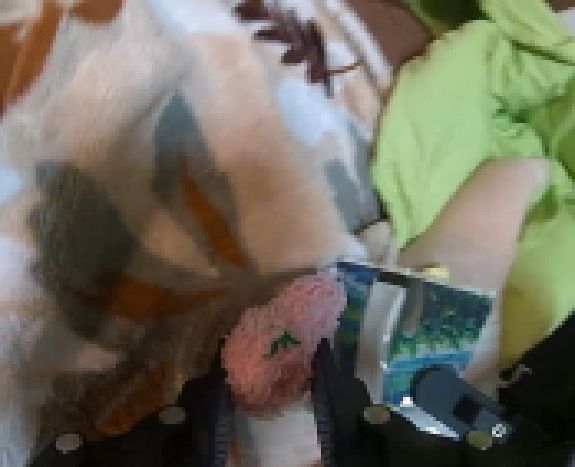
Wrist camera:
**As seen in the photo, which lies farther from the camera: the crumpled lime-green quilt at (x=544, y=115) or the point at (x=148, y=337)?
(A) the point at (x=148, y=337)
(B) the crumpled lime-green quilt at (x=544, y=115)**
(B) the crumpled lime-green quilt at (x=544, y=115)

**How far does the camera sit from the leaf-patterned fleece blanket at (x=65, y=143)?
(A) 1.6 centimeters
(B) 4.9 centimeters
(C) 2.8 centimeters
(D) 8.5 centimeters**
(D) 8.5 centimeters

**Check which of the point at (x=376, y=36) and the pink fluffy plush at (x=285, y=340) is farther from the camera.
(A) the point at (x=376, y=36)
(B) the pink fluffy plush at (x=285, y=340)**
(A) the point at (x=376, y=36)

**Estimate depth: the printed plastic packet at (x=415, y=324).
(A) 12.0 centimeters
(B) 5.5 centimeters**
(A) 12.0 centimeters

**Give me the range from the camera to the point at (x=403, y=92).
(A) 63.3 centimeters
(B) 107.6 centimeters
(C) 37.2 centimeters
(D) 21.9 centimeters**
(D) 21.9 centimeters

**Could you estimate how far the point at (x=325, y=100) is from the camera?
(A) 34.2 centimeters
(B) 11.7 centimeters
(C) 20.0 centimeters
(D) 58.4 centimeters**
(C) 20.0 centimeters

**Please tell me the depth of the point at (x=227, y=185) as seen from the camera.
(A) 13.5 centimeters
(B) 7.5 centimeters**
(A) 13.5 centimeters

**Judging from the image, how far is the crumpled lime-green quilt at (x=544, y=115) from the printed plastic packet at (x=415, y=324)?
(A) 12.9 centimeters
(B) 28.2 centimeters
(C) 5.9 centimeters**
(B) 28.2 centimeters

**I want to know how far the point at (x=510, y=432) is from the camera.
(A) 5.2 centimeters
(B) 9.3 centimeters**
(B) 9.3 centimeters

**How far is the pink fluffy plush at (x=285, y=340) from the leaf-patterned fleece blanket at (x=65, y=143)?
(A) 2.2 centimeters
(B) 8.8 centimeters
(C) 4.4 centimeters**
(B) 8.8 centimeters

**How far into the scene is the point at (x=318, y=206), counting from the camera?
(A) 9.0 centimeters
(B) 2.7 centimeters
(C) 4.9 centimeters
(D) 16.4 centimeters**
(D) 16.4 centimeters

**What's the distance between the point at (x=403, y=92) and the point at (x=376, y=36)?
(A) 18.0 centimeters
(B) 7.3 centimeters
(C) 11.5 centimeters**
(B) 7.3 centimeters

